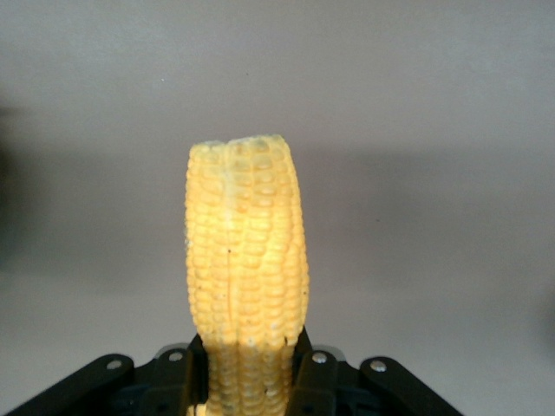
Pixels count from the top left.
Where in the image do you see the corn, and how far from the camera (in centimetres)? (247,261), 11.0 cm
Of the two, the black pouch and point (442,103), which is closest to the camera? black pouch not visible
